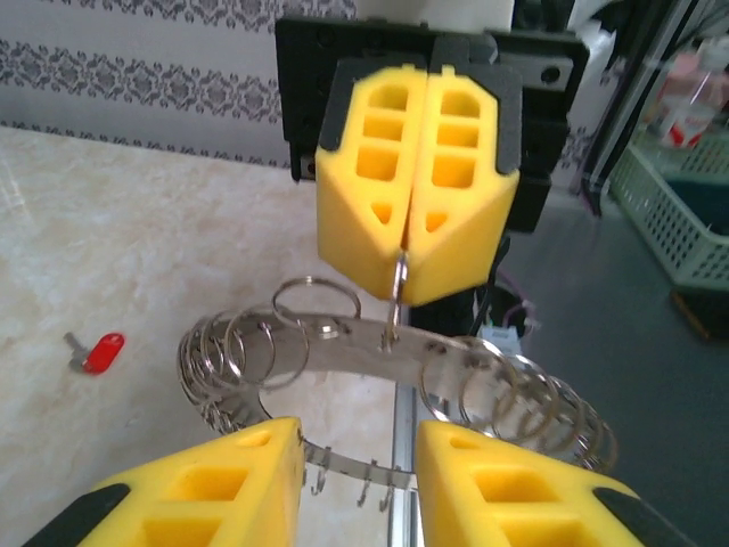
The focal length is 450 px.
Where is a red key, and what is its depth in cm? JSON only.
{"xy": [107, 348], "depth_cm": 40.7}
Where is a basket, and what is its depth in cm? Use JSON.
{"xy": [691, 253], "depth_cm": 54.2}
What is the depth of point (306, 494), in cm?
33.8
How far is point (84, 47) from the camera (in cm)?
67.1
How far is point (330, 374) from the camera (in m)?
0.42
